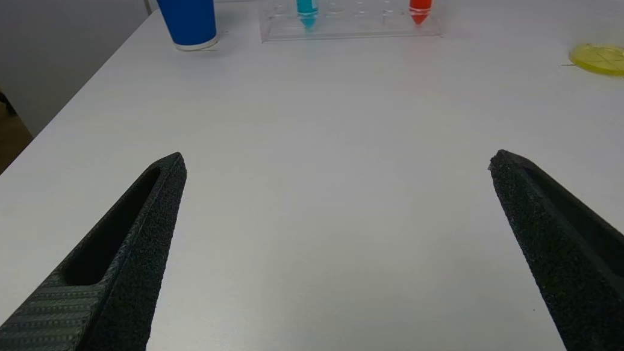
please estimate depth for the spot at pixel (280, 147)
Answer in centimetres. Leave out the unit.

33.9

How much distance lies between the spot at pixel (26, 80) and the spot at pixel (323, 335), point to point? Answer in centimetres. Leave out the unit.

97.7

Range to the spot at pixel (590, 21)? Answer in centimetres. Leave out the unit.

40.6

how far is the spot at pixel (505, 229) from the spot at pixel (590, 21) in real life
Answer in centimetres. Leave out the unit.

29.7

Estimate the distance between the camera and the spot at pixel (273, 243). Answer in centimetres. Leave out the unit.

26.2

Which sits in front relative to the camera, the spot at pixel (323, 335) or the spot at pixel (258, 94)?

spot at pixel (323, 335)

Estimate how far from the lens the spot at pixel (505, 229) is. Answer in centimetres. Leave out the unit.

26.0

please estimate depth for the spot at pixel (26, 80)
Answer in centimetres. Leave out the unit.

87.3

